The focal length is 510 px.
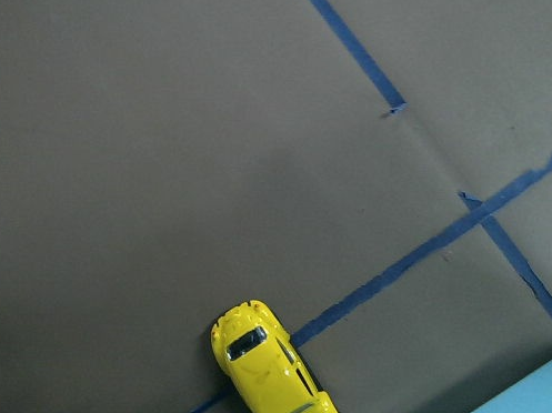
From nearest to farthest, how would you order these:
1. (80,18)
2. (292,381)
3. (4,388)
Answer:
(292,381) → (4,388) → (80,18)

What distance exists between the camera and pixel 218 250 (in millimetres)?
352

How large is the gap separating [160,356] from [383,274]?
0.526ft

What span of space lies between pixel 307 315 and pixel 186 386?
0.309ft

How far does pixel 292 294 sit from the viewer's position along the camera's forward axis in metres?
0.35

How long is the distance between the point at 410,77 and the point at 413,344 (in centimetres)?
18.3

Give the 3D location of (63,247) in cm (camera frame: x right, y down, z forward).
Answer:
(-14.8, 2.8, 35.2)

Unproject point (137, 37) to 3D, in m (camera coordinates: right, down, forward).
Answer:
(-0.100, -0.123, 0.365)

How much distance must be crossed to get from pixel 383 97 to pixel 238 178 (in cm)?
11.6

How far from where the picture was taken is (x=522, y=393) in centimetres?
31.9

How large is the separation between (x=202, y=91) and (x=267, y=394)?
0.21 meters

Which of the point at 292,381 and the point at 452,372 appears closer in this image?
the point at 292,381

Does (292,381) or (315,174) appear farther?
(315,174)

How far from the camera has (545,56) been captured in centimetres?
36.4

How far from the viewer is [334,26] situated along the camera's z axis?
366 mm

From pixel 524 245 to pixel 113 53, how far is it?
31.5 centimetres

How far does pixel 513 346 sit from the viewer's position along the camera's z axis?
346 millimetres

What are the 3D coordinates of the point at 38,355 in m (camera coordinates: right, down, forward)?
(-0.162, 0.102, 0.345)

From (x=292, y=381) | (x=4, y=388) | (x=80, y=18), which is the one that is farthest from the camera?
(x=80, y=18)

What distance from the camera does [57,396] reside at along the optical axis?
1.125 feet

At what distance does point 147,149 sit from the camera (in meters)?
0.36

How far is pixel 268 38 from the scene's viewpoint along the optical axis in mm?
365
